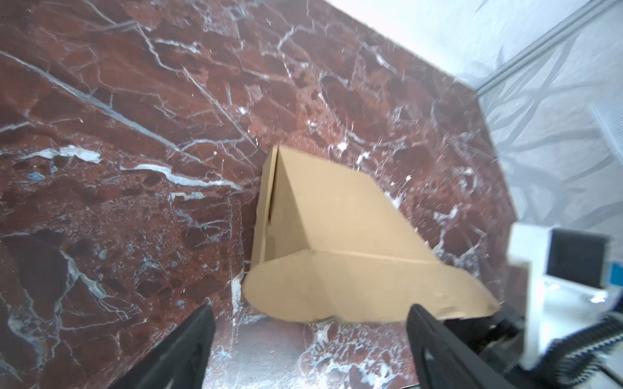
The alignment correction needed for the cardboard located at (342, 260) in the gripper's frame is 2.5 cm right and 2.3 cm down.
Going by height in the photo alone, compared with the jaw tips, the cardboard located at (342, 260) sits higher.
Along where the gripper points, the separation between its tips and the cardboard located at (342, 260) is 5.9 cm.
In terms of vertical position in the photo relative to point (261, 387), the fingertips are further up.
